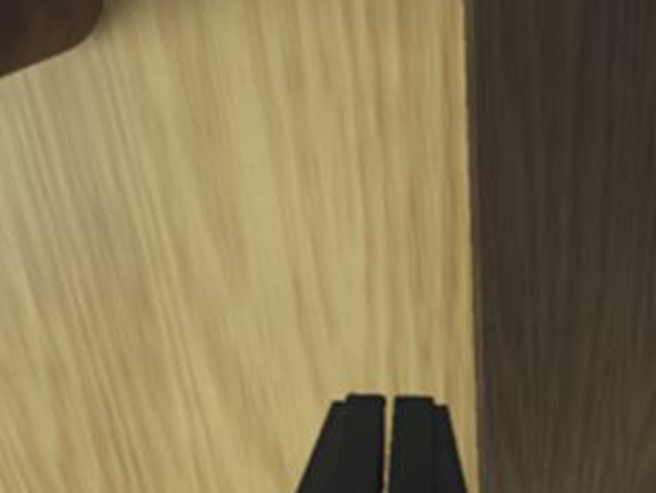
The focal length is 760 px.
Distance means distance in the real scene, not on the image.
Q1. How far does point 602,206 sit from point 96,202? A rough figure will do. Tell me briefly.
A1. About 762 millimeters, straight-line.

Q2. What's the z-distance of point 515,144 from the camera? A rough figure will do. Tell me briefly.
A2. It's about 813 millimeters away.

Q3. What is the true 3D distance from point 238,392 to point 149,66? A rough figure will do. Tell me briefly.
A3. Estimated: 70 millimeters.

